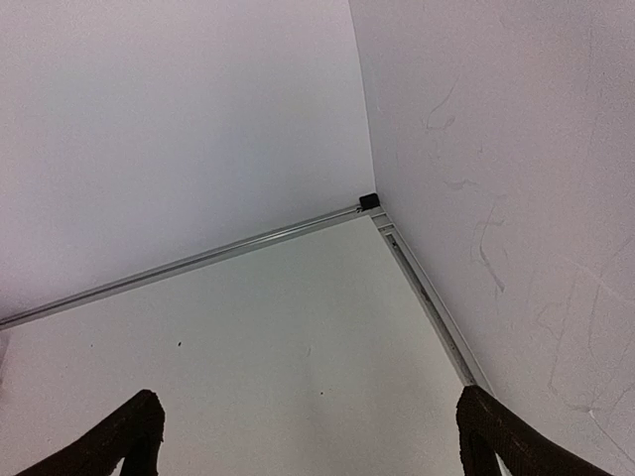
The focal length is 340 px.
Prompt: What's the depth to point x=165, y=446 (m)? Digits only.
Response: 0.300

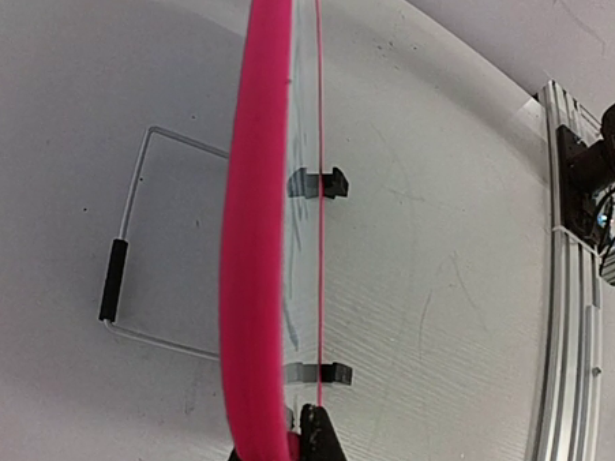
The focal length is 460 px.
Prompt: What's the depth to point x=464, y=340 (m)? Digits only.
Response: 0.401

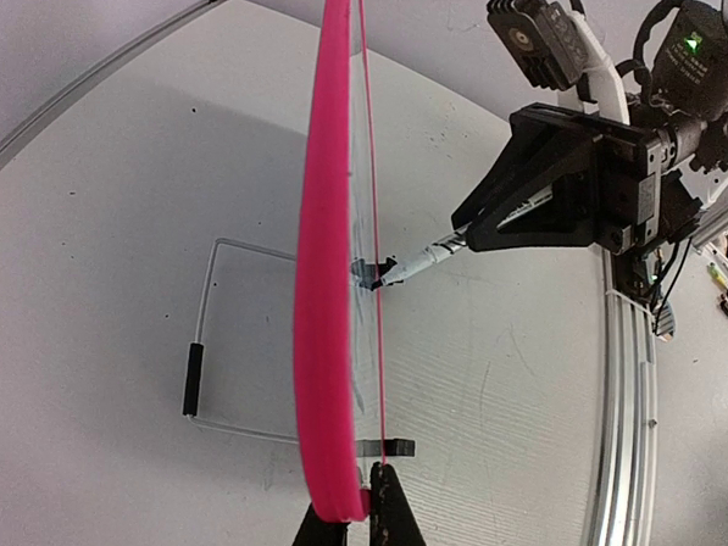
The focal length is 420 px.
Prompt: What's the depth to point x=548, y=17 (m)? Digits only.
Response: 0.150

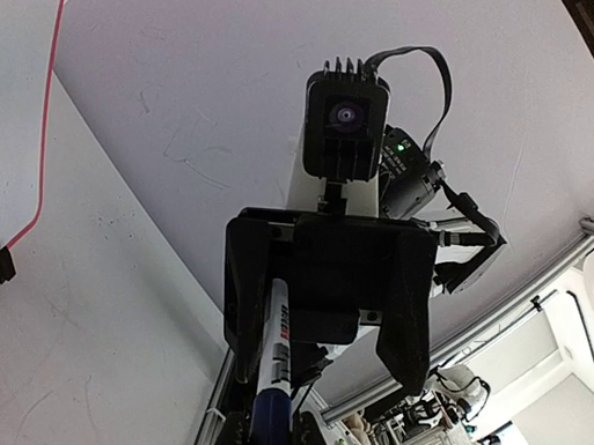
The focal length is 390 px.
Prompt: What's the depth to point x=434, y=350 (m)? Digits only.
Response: 0.763

